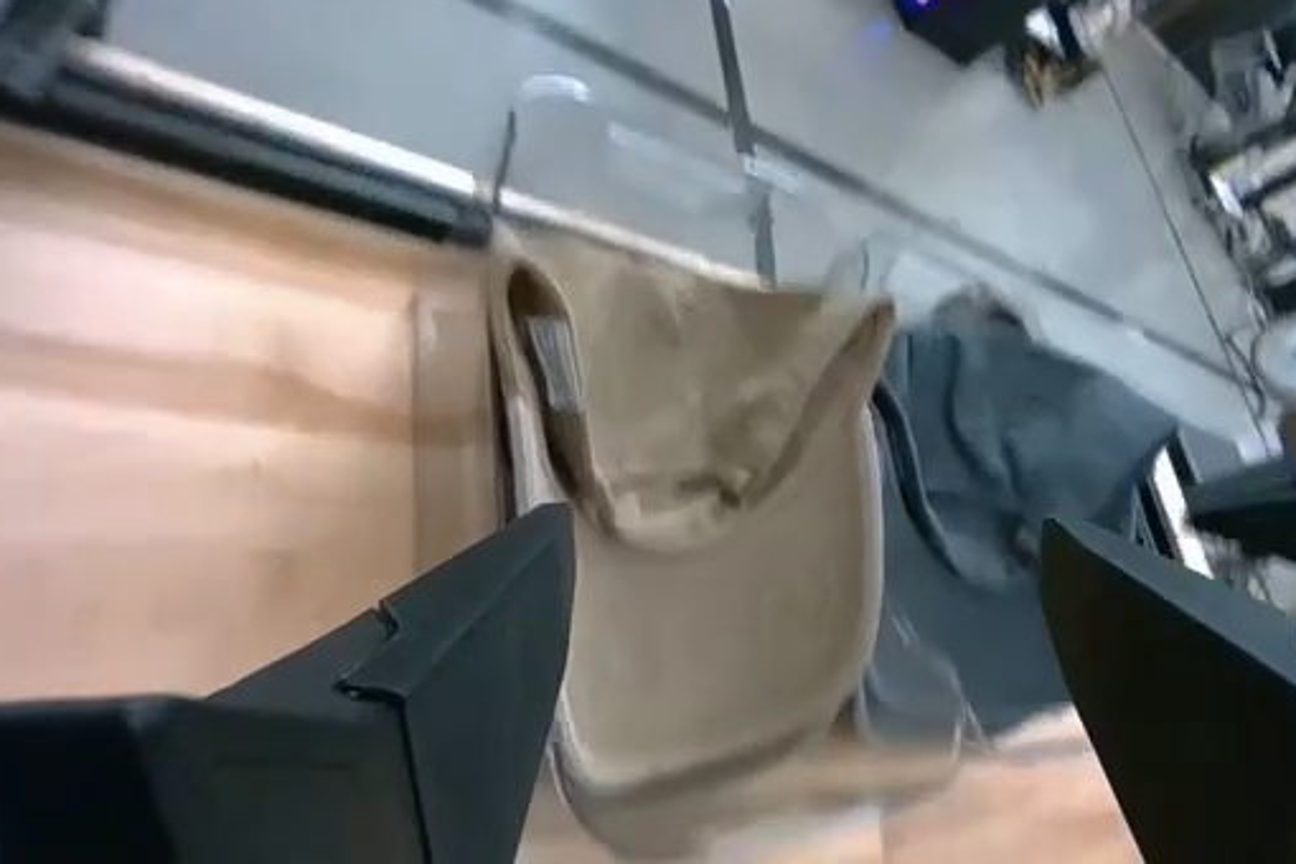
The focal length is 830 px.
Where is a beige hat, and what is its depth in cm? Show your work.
Location: (692, 377)
Endpoints: (672, 776), (691, 273)
Apparent span = sqrt((691 - 672)^2 + (776 - 273)^2) = 503 px
Real span ≈ 23.1 cm
Depth = focal length * real span / apparent span = 830 * 23.1 / 503 = 38.1 cm
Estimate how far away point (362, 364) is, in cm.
32.2
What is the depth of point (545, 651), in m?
0.09
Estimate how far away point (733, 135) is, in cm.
234.9
